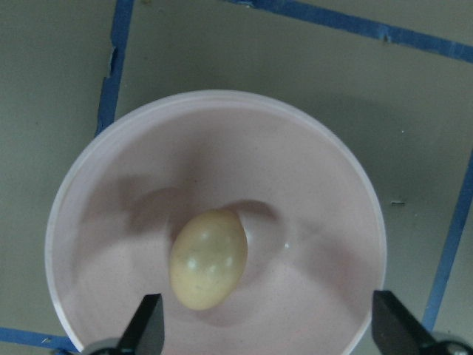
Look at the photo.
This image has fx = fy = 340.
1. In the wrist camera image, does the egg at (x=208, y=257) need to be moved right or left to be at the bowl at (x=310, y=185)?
Right
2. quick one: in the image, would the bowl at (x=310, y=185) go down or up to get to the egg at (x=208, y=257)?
Down
